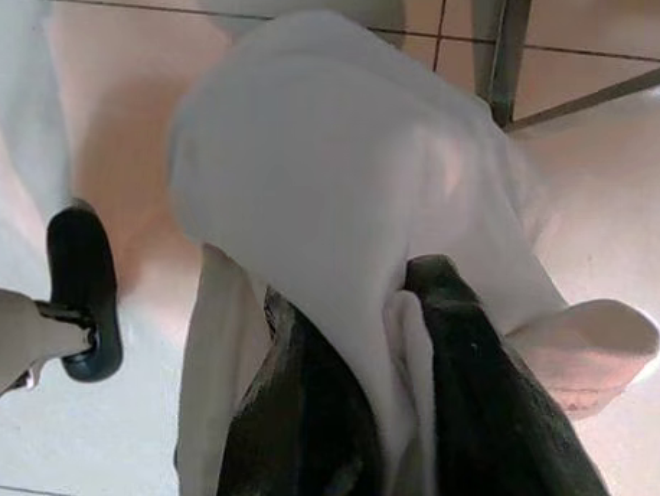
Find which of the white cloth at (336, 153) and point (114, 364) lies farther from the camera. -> Point (114, 364).
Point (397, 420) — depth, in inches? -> 2.5in.
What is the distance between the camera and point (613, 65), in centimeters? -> 54.9cm.
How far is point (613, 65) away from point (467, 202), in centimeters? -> 51.4cm.
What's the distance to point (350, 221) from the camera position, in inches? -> 3.2in.
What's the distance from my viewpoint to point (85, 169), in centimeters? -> 59.7cm.
